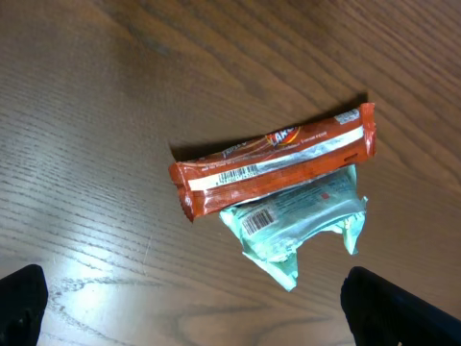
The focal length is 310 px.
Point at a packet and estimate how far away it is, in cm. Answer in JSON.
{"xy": [274, 222], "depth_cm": 24.5}
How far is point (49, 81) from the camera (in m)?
0.211
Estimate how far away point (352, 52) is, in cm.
25.1
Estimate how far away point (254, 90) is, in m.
0.243
